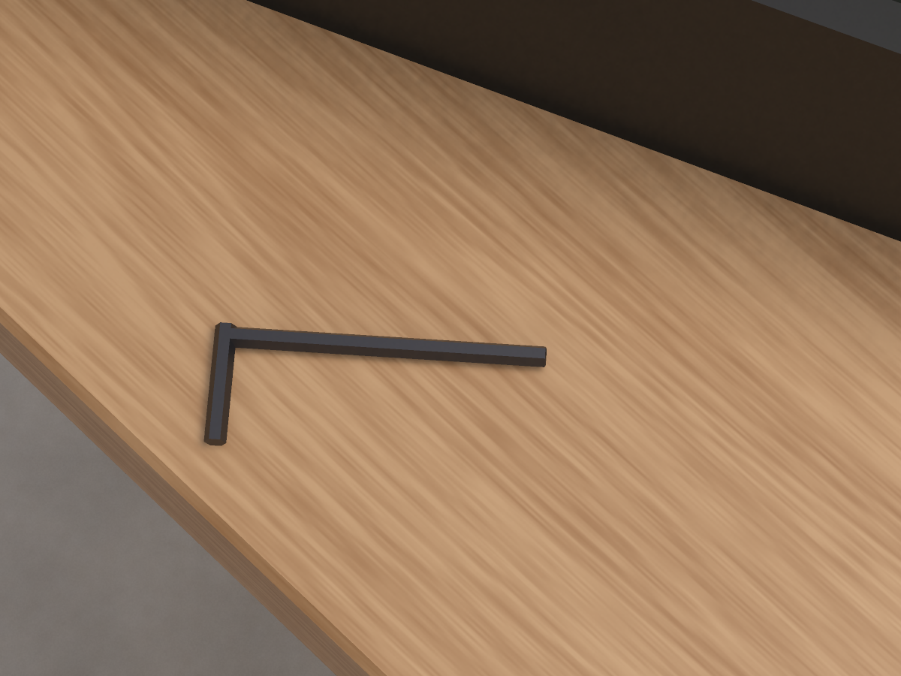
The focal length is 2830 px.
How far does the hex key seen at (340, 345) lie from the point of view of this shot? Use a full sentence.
The scene depth at the hex key seen at (340, 345) is 22.7 inches.
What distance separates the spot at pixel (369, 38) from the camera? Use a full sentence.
The distance from the camera to the spot at pixel (369, 38) is 23.8 inches.
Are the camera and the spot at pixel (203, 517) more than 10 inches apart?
yes
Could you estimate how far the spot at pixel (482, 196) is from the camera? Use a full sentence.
From the look of it, the spot at pixel (482, 196) is 23.4 inches from the camera.
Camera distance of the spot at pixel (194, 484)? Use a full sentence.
From the lens, the spot at pixel (194, 484) is about 22.4 inches away.
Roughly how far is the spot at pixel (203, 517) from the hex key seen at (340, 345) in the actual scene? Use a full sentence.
The straight-line distance between the spot at pixel (203, 517) and the hex key seen at (340, 345) is 1.8 inches.
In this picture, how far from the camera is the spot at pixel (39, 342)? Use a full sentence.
Along the camera's viewing axis, the spot at pixel (39, 342) is 22.8 inches out.
